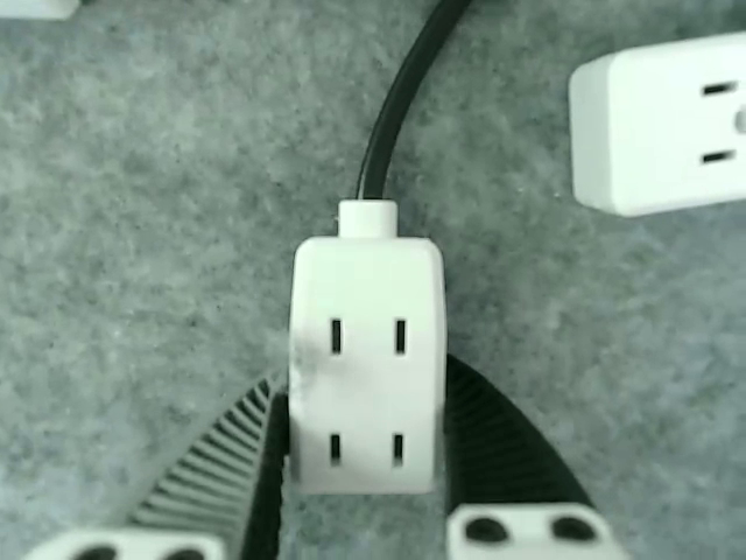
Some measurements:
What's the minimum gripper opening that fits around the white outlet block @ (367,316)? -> The white outlet block @ (367,316) measures 2.9 centimetres across.
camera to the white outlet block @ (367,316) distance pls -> From the viewpoint of this photo, the white outlet block @ (367,316) is 9.6 centimetres away.
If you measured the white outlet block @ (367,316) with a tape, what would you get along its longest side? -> Along its longest axis, the white outlet block @ (367,316) measures 5.5 centimetres.
